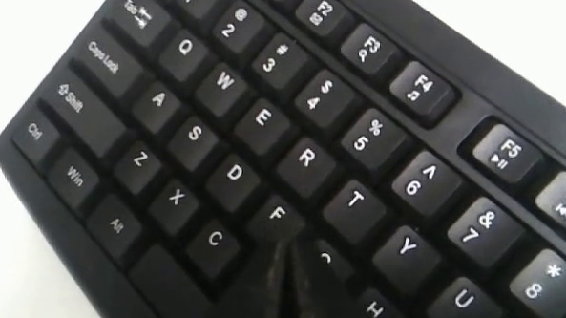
To grasp the keyboard at pixel (241, 101), the jaws have to slide left.
Depth-wise, along the approach, the keyboard at pixel (241, 101) lies in front of the fingers by 2 inches.
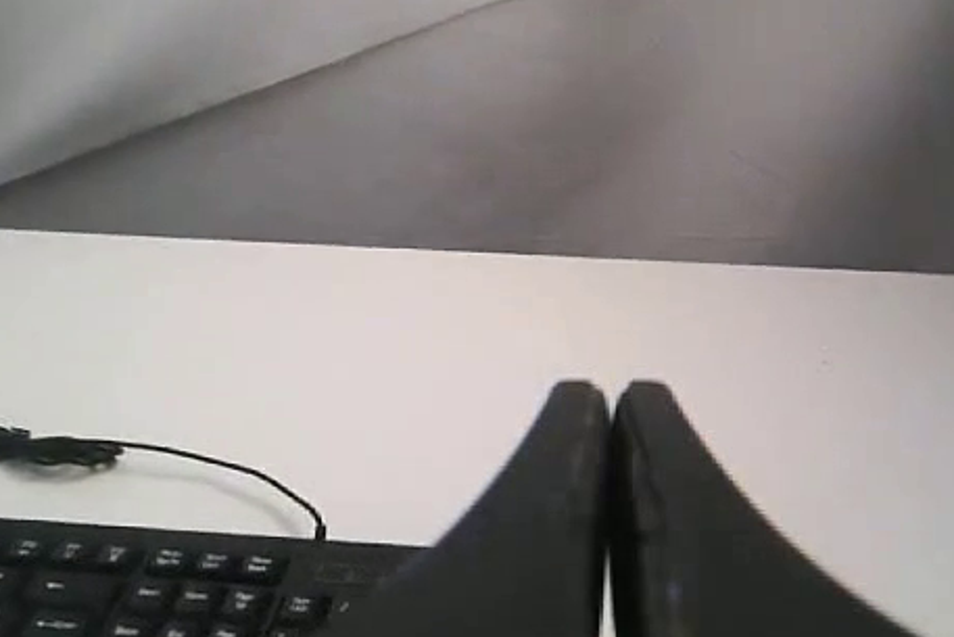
To grasp the keyboard at pixel (72, 629), the jaws have to slide left.
Depth-wise, along the approach, the keyboard at pixel (72, 629) lies in front of the fingers by 9 inches.
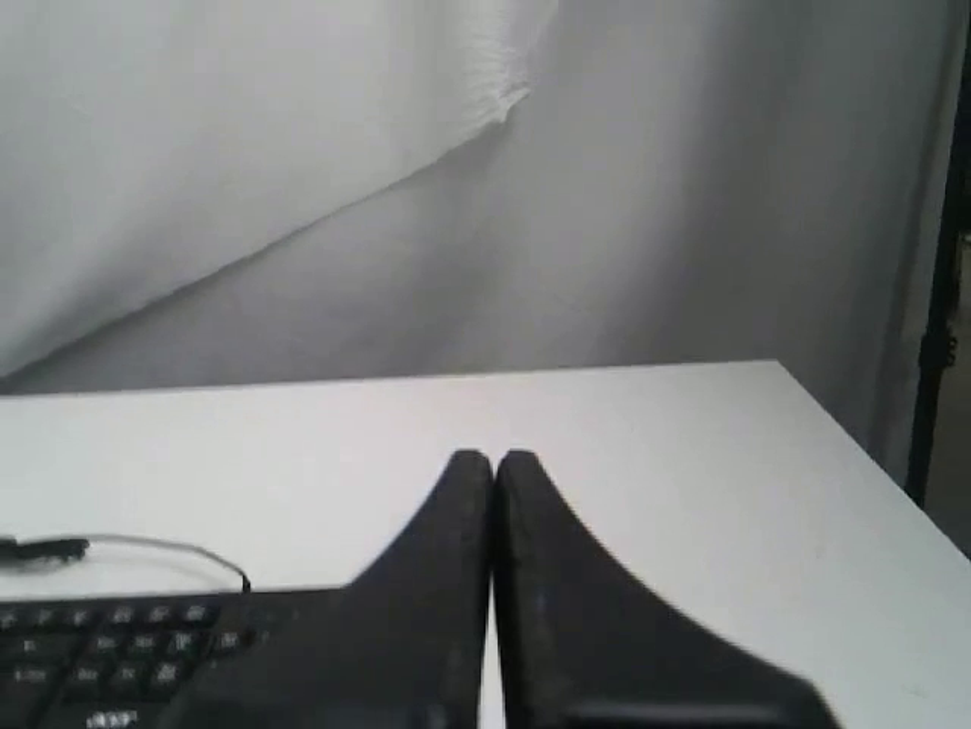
To grasp the keyboard at pixel (85, 664), the jaws have to slide left.
Depth-wise, along the approach, the keyboard at pixel (85, 664) lies in front of the fingers by 8 inches.
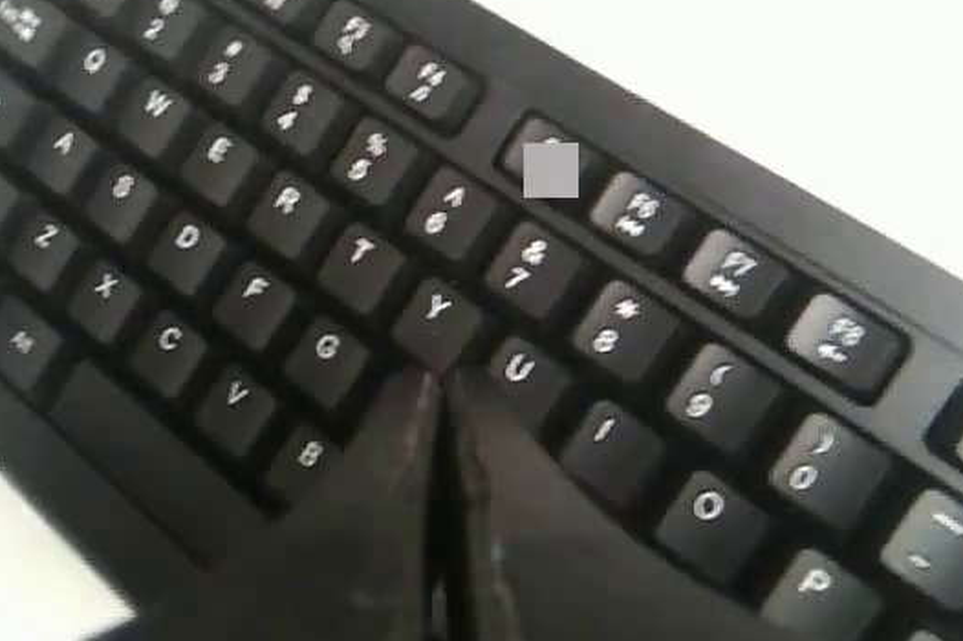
To grasp the keyboard at pixel (202, 178), the jaws have to slide left.
Depth-wise, along the approach, the keyboard at pixel (202, 178) lies in front of the fingers by 3 inches.
